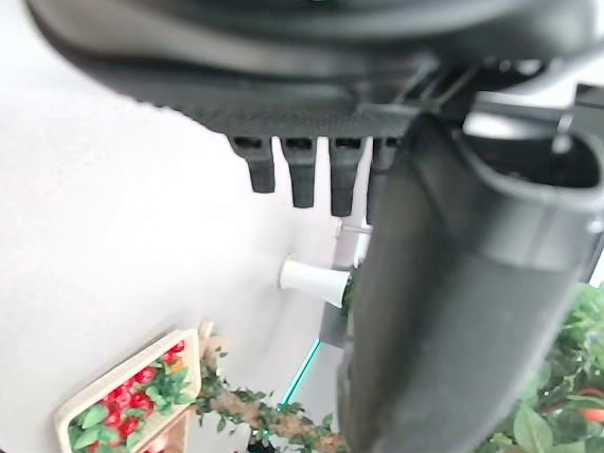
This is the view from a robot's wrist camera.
So how far away from us is the spot at 141,428 in this picture?
(a) 160.0 cm
(b) 264.9 cm
(c) 96.6 cm
(d) 58.3 cm
=> (c)
What's the depth to the spot at 475,380?
(a) 12.6 cm
(b) 5.9 cm
=> (b)
What's the camera depth reading for the spot at 372,383?
(a) 3.5 cm
(b) 7.1 cm
=> (b)
